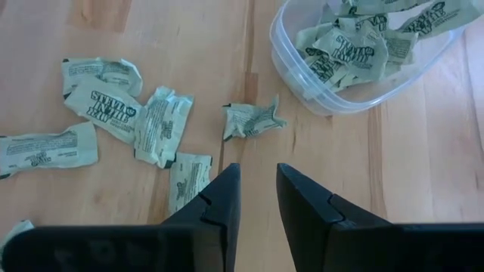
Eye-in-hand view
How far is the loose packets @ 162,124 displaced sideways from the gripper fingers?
0.064 metres left
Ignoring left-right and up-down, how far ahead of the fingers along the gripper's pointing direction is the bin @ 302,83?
0.065 metres
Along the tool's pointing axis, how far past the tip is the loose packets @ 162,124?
0.067 metres
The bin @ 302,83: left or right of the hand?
right
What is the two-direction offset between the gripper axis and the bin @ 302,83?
0.030 metres right and 0.031 metres up
